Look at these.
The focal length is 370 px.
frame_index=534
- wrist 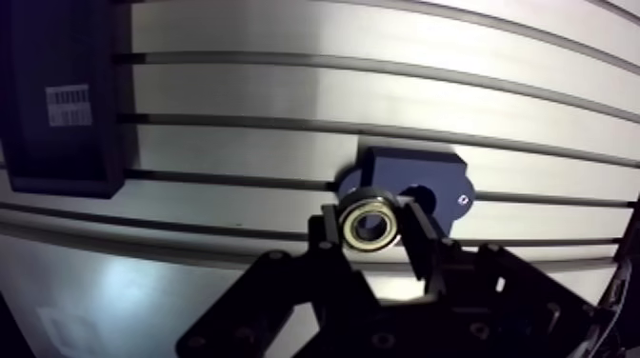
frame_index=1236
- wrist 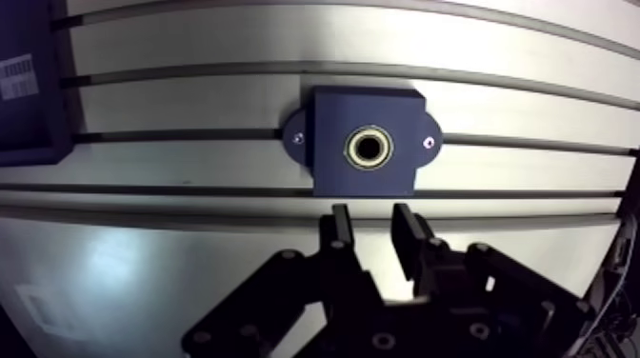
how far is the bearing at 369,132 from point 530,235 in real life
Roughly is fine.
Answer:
20cm.
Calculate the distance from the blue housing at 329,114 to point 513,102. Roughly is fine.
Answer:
15cm.
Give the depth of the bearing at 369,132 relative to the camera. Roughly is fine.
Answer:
24cm.
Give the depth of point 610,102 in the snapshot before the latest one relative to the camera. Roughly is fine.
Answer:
26cm.
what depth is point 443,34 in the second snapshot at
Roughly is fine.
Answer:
23cm.
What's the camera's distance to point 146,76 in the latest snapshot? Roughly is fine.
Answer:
25cm.
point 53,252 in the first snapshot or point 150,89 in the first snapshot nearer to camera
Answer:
Point 150,89 in the first snapshot.
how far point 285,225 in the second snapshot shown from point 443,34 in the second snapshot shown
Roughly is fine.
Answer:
20cm.
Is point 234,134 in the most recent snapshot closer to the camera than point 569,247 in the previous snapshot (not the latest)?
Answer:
Yes.
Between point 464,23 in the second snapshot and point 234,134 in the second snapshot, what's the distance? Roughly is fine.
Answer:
19cm.
